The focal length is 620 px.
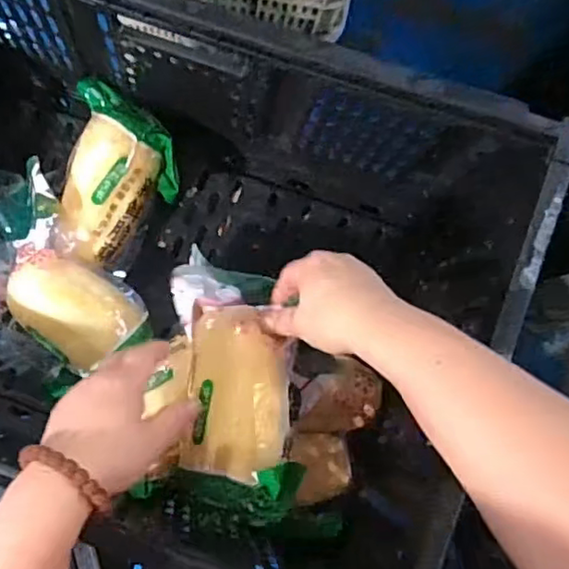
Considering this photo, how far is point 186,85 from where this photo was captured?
2.132 ft

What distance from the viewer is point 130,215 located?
606 millimetres

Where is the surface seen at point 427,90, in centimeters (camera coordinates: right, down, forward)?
(9.6, -13.8, 48.6)

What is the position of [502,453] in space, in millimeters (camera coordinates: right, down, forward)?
(114, 94, 364)

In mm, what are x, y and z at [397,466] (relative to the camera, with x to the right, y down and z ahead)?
(91, 157, 554)

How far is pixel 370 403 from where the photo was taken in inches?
23.23

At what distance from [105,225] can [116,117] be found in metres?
0.103

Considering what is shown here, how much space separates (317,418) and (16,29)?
1.509ft

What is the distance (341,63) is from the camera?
1.557ft

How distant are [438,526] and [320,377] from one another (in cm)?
17.5

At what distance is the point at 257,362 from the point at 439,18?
122.0cm

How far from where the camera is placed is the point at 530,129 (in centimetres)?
48.1

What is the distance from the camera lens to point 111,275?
0.610 meters

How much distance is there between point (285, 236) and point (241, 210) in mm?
59

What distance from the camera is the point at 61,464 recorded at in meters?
0.346

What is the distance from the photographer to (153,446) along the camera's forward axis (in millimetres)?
400

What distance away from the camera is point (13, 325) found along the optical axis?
57.2 centimetres

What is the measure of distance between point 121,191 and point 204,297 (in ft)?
0.448
